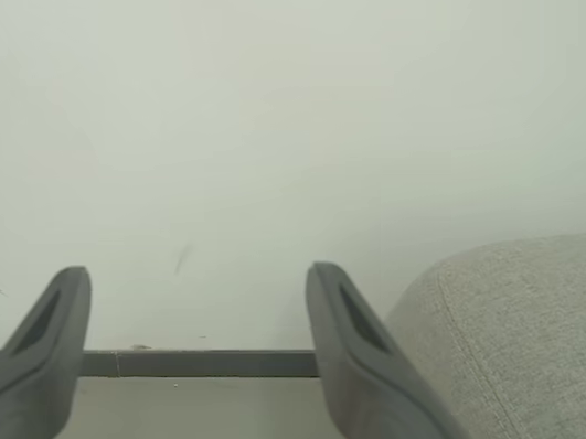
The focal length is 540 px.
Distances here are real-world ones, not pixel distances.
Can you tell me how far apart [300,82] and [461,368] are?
37.1cm

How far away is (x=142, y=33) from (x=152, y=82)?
0.05 meters

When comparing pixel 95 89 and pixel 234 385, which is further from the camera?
pixel 234 385

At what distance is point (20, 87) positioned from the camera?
582 millimetres

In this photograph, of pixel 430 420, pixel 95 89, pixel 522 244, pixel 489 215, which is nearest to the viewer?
pixel 430 420

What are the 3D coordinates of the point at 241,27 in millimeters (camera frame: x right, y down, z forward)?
(-53, -190, 580)

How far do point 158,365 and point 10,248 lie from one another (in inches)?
10.47

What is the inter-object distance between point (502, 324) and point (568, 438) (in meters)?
0.08

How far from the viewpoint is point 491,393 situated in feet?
0.99

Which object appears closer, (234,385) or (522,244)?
(522,244)

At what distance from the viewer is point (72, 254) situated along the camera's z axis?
660 mm

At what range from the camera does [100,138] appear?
0.61 meters

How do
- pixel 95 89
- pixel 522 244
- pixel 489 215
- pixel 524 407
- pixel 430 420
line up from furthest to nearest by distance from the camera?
pixel 489 215, pixel 95 89, pixel 522 244, pixel 524 407, pixel 430 420

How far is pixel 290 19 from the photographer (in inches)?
22.92

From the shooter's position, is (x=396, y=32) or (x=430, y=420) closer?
(x=430, y=420)

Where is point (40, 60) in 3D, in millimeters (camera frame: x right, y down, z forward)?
(-266, -173, 573)

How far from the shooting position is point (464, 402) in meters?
0.31

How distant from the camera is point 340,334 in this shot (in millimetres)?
90

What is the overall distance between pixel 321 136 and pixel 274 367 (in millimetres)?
333

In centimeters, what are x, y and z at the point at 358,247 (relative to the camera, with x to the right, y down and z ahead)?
(7.8, 3.6, 69.8)

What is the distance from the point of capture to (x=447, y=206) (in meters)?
0.68

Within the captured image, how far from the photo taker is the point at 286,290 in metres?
0.72

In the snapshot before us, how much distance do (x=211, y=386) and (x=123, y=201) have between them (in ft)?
0.98
